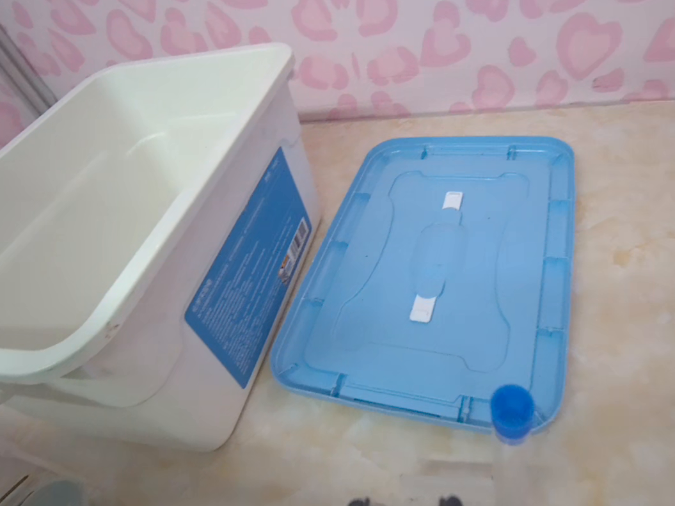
Judging by the image, how wide do you think the blue lid located at <431, 305> is, in mm?
Answer:
approx. 250 mm
please estimate depth for the white bin located at <47, 300>
(Unit: mm)
Answer:
approx. 393 mm
What depth would a depth sensor at the camera report for the blue lid located at <431, 305>, in mm?
Answer:
approx. 390 mm
